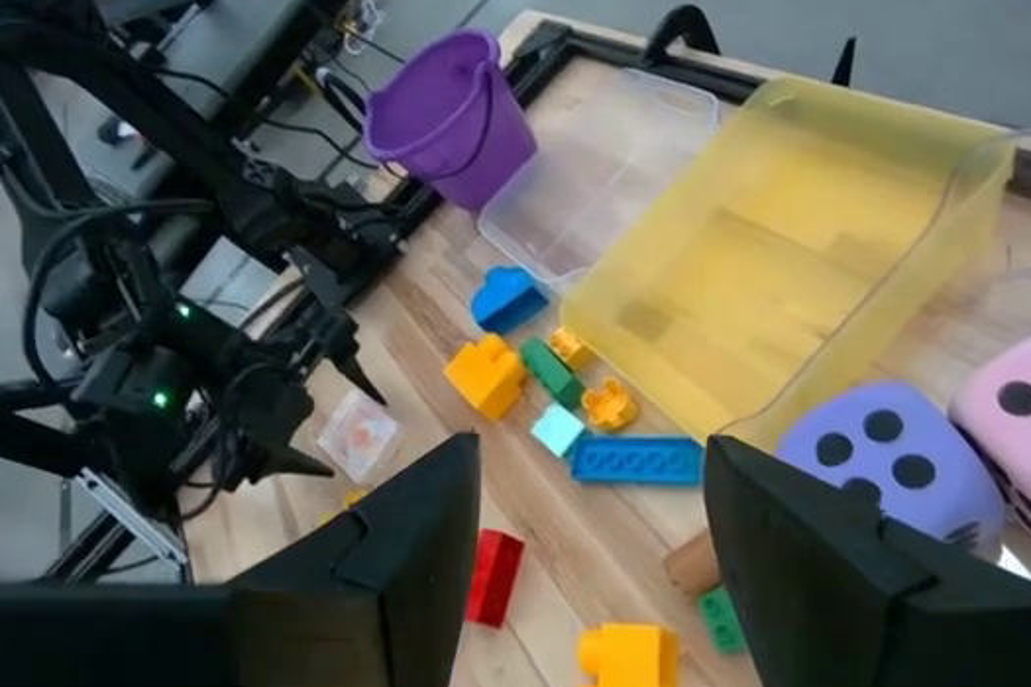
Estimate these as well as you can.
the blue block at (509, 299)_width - 0.07 m
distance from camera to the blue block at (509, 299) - 0.58 m
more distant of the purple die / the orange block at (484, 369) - the orange block
